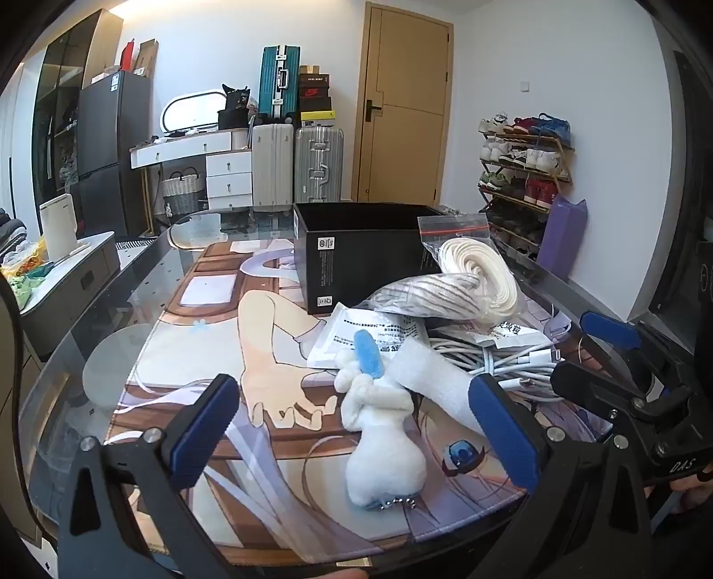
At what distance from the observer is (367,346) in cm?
15.7

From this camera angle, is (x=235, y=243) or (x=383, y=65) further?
(x=383, y=65)

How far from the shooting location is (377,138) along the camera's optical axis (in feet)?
7.24

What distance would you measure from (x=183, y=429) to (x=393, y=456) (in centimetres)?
8.6

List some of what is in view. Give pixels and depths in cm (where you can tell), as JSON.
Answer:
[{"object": "anime-print mat", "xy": [276, 472], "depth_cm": 11.2}, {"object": "white plush toy", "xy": [379, 428], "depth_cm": 12.2}, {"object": "glass table", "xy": [143, 285]}, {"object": "shoe rack", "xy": [526, 165], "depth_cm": 123.9}, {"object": "white foam roll", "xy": [439, 385], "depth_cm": 13.0}, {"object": "open black box", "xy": [361, 254], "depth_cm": 22.3}]

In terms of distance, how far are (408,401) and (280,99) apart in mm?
2048

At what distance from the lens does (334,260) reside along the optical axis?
21.9 centimetres

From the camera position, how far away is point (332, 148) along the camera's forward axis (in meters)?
1.73

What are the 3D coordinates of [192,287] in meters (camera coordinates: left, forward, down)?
(0.177, 0.260, -0.009)

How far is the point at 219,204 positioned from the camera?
5.780 ft

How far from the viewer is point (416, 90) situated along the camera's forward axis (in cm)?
199.4

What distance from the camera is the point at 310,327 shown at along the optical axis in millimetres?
221

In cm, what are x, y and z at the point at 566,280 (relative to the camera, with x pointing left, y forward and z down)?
(-130.3, 131.5, -9.7)

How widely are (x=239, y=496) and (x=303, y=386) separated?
83mm

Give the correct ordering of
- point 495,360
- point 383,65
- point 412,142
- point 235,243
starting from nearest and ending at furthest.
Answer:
point 495,360
point 235,243
point 383,65
point 412,142

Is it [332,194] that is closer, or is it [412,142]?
[332,194]

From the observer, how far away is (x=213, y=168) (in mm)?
1613

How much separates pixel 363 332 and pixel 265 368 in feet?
0.24
